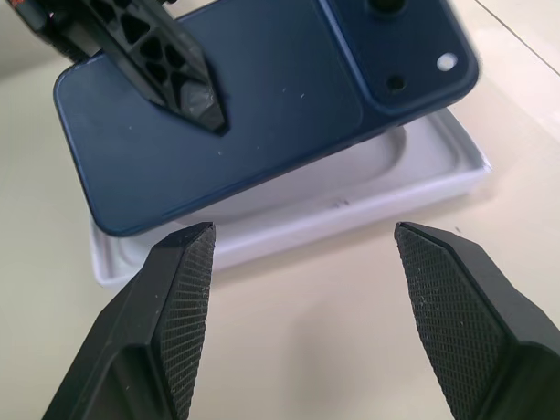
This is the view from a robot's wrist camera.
Distance of the thin white tray insert at (288, 224) relative to the surface at (371, 179) in centimetres?
=> Around 4.8 centimetres
What's the camera depth reading for the thin white tray insert at (288, 224) in centimetres?
=> Around 16.8 centimetres
What's the range from the camera to the surface at (218, 78) in centimetres?
=> Around 12.7 centimetres
